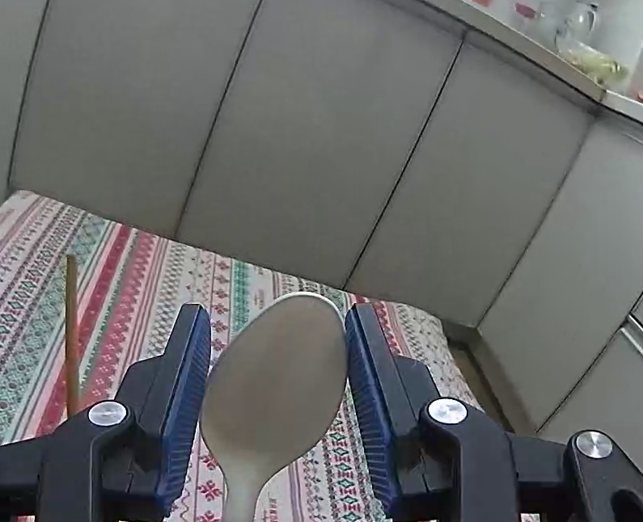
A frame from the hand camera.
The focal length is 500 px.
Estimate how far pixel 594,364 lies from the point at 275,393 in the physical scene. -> Roughly 0.977 metres
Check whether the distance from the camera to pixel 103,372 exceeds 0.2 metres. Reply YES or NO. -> YES
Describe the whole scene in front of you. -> My two dark gripper fingers are on either side of a spoon, whose bowl points upward. Behind it is a surface covered with a fabric in red, green and white patterned stripes, with a thin brown stick on the left. Flat grey panels fill the background, and some clear glassy items sit on a ledge at the top right.
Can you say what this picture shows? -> A spoon is held upright between my two black gripper fingers, with a patterned cloth and plain grey panels behind it.
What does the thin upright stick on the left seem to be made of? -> It looks like wood.
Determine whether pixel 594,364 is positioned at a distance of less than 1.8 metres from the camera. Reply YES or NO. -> YES
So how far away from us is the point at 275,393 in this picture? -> Roughly 0.121 metres
